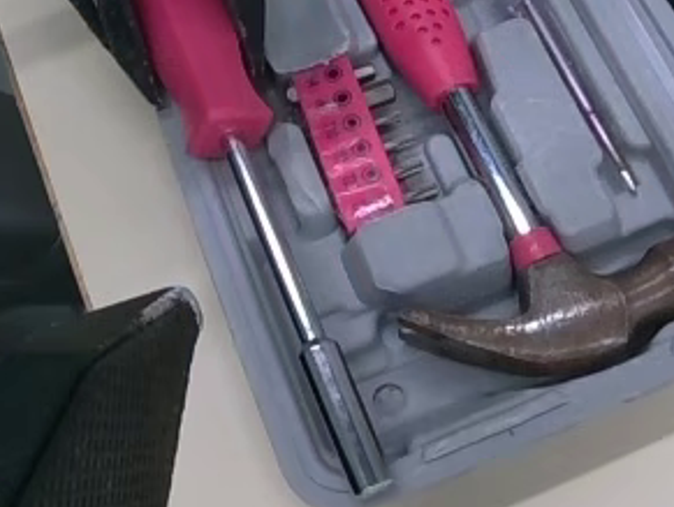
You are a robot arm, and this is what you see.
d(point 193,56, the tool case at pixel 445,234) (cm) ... 7.4
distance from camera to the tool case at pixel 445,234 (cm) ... 21.8
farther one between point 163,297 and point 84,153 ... point 84,153
